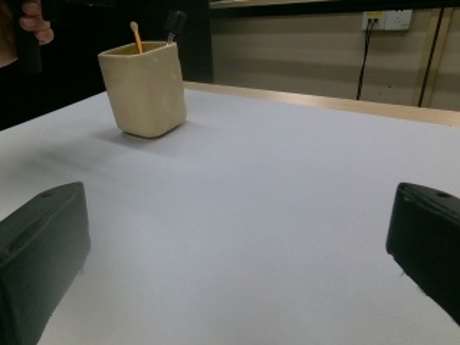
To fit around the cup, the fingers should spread 10 cm.
